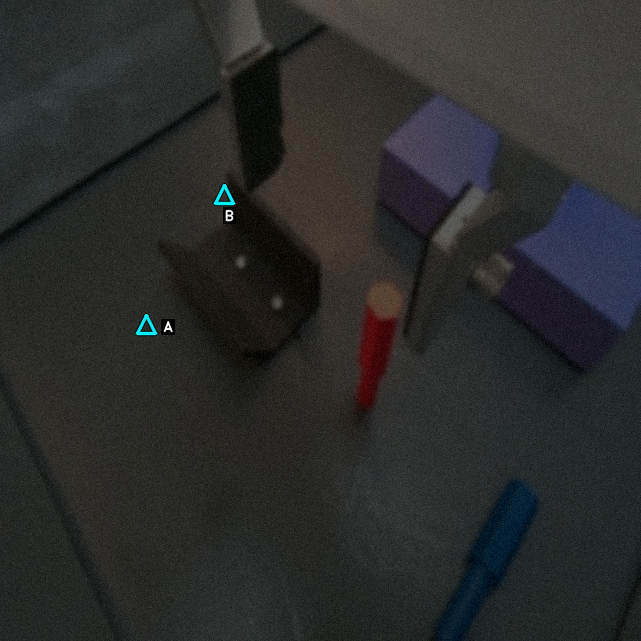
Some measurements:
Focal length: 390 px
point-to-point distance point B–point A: 5.5 inches.
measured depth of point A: 13.8 inches.
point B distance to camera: 16.7 inches.
